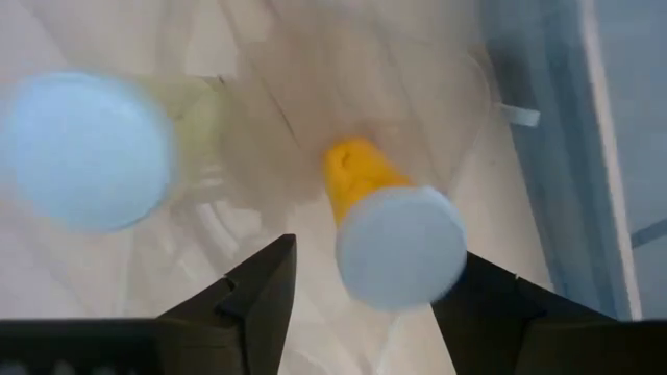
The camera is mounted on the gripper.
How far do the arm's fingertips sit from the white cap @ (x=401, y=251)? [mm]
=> 39 millimeters.
